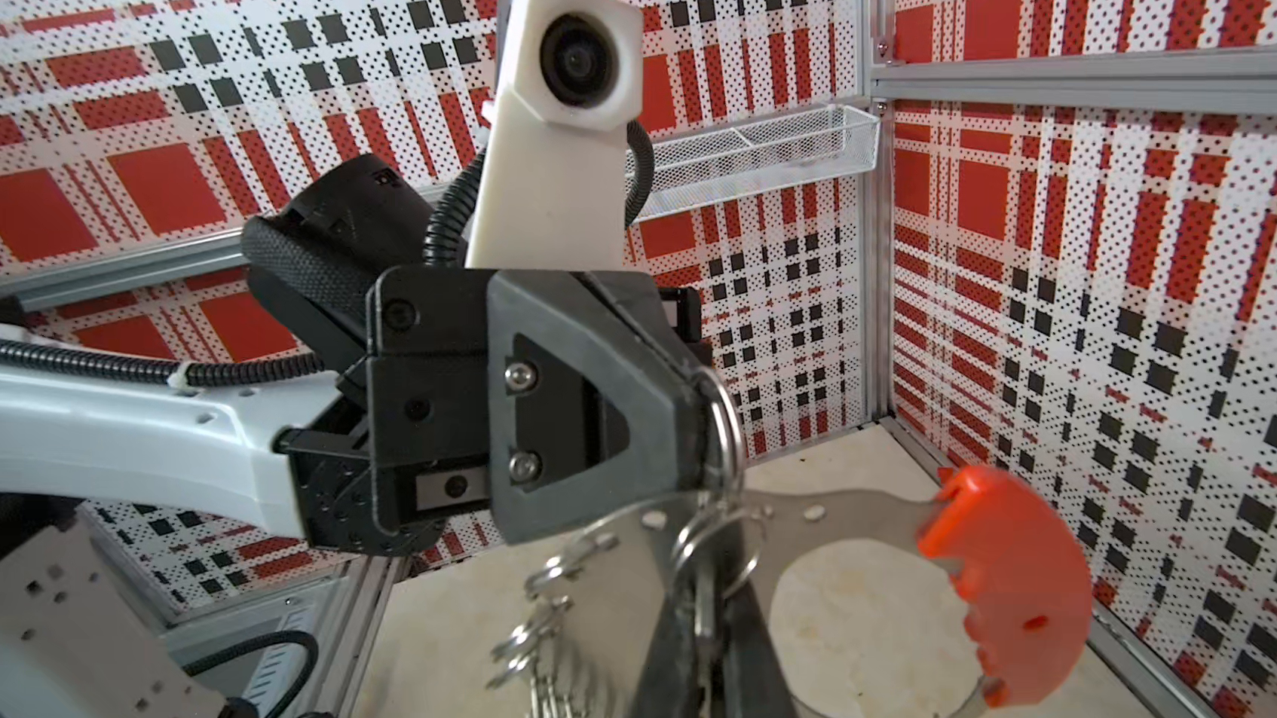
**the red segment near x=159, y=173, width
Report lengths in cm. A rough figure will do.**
I'd say 7 centimetres.

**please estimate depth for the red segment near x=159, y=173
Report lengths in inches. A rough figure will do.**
That's 19 inches.

